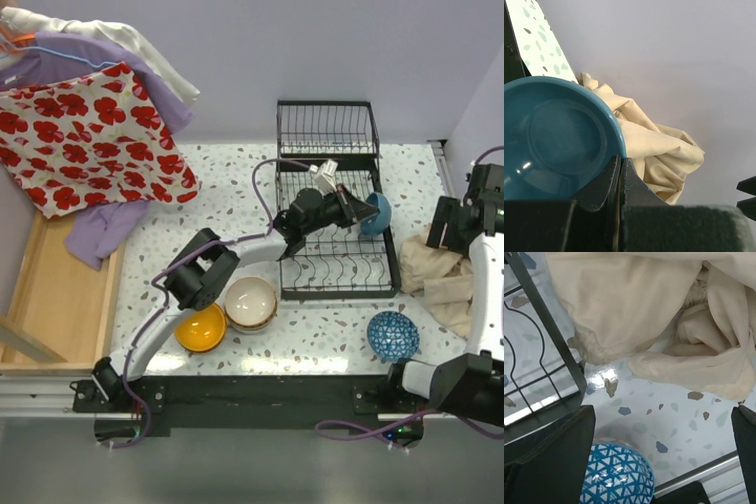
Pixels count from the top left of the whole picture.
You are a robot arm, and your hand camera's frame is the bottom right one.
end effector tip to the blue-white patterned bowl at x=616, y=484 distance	27.3 cm
